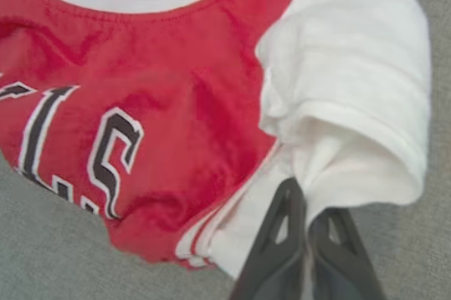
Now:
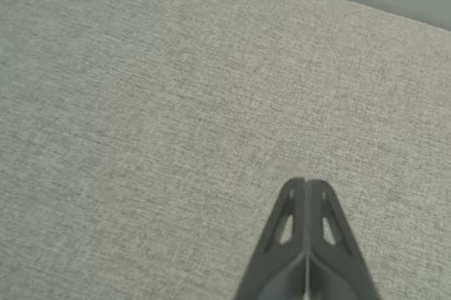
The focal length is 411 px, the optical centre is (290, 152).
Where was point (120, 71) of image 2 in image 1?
out of view
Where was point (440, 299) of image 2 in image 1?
out of view
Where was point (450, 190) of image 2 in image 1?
out of view
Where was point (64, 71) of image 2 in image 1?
out of view
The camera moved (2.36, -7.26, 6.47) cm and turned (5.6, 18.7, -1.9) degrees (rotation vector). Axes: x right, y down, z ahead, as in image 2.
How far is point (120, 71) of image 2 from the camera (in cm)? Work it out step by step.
Same point in image 1: out of view, so can't triangulate
Depth by eye ≈ 20.2 cm
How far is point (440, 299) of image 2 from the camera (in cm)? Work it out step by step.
Same point in image 1: out of view, so can't triangulate
Depth by eye ≈ 16.9 cm
